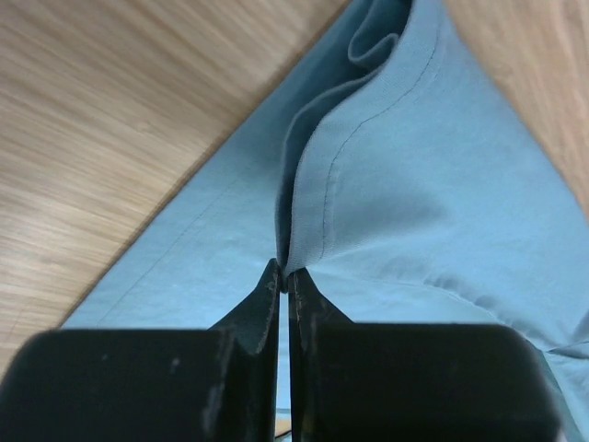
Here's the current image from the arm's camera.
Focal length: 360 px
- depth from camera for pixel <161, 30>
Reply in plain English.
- Around 118 millimetres.
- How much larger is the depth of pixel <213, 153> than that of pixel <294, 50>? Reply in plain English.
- Pixel <213, 153> is 21 millimetres farther back.
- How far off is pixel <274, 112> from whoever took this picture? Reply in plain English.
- About 150 millimetres from the camera.
